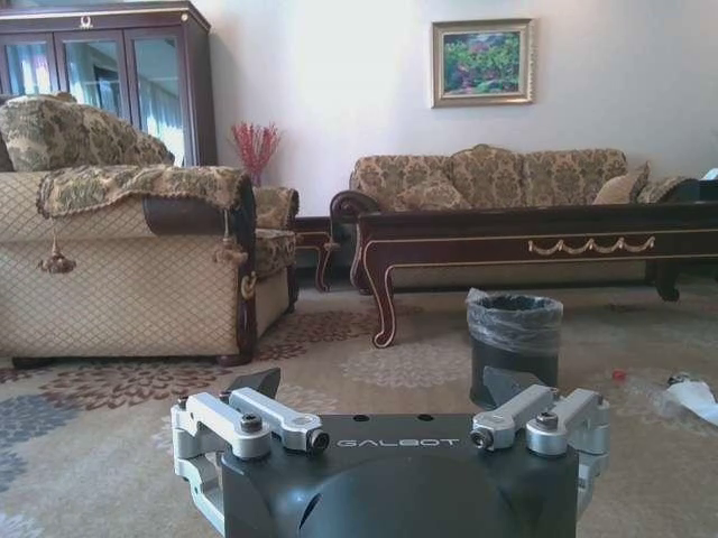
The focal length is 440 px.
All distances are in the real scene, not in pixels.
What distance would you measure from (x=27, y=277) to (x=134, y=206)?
51.4 centimetres

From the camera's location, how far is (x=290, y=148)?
363.4cm

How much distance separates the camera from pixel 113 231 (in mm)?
1344

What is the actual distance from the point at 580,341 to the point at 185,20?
3.265 m

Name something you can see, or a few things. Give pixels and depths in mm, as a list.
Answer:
- red cap [618,376]: 1224 mm
- white paper [692,398]: 1019 mm

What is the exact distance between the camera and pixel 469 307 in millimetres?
1141

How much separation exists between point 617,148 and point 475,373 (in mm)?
3209

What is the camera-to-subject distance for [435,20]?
3.456 m

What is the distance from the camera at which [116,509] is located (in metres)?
0.764

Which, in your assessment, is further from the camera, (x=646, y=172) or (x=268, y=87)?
(x=268, y=87)

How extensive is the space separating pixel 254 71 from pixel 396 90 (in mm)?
1163

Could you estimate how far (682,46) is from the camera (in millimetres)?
3405

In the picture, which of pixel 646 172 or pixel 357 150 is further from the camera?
pixel 357 150

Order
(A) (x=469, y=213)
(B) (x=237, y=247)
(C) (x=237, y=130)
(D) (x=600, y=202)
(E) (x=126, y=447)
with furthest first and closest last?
(C) (x=237, y=130), (D) (x=600, y=202), (A) (x=469, y=213), (B) (x=237, y=247), (E) (x=126, y=447)

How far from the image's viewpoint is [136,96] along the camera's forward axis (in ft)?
10.570

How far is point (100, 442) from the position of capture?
1.009 m

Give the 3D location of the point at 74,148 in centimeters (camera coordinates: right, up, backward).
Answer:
(-99.4, 44.1, -151.8)

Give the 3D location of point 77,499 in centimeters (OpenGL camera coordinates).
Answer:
(-51.5, -40.8, -79.6)
